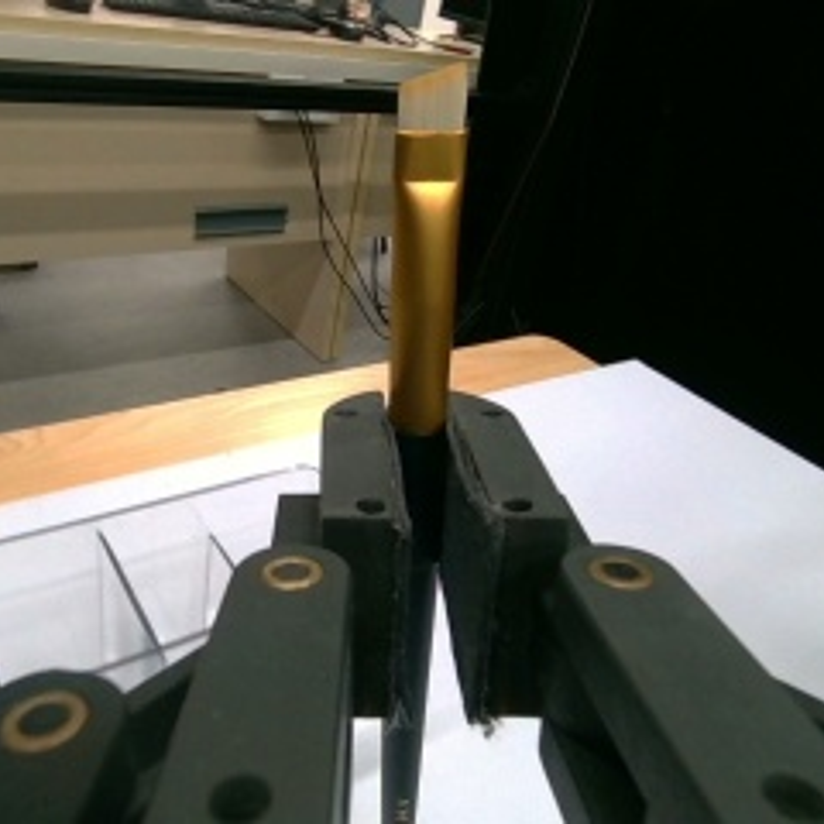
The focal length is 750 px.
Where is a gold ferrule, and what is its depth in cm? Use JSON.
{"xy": [424, 293], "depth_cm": 9.4}
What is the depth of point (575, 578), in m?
0.070
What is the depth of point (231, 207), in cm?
153.7
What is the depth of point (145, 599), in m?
0.267
